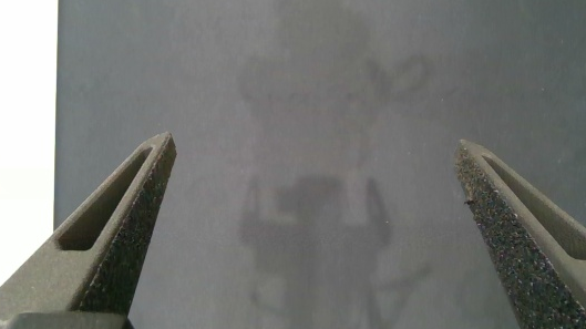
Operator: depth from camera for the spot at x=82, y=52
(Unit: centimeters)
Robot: 35.1 centimetres.
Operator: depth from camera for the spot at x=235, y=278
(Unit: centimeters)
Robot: 34.0 centimetres.
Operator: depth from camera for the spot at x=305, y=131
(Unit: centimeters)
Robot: 33.9 centimetres.
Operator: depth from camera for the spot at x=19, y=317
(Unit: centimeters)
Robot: 6.1 centimetres.
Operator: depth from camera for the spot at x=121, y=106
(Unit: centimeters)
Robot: 34.8 centimetres.
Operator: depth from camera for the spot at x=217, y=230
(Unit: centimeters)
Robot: 34.2 centimetres.
